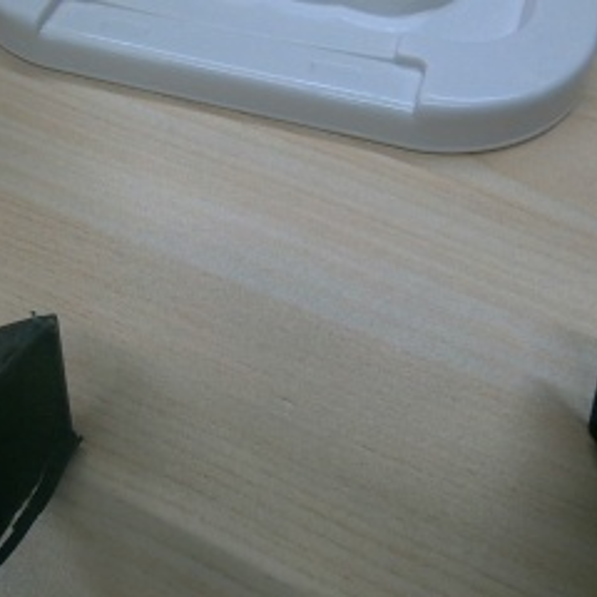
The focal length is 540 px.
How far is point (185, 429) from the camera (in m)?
0.10
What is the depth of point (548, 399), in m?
0.10
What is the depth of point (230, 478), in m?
0.09
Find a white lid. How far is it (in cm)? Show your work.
Location: (434, 75)
Opposite edges: (88, 75), (583, 75)
Span in pixels = 583 − 88 = 495 px
True span ≈ 11.8 cm
Distance = focal length × true span / span in pixels = 540 × 11.8 / 495 = 12.9 cm
